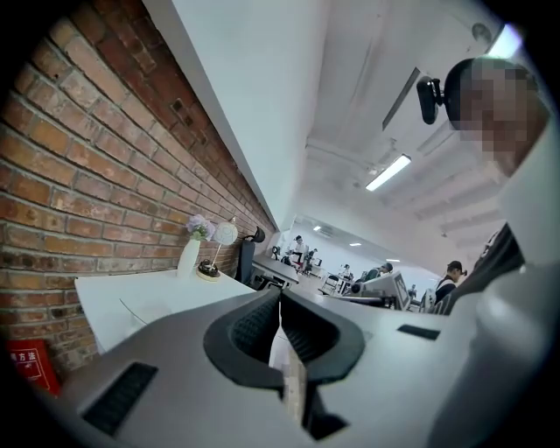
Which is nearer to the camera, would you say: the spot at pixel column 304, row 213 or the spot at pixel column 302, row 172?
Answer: The spot at pixel column 302, row 172
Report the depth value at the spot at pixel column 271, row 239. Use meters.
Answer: 3.44 meters
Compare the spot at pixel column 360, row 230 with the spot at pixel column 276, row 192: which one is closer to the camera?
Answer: The spot at pixel column 276, row 192
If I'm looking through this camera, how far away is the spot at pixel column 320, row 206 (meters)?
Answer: 3.54 meters
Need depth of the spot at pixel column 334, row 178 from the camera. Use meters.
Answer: 3.17 meters
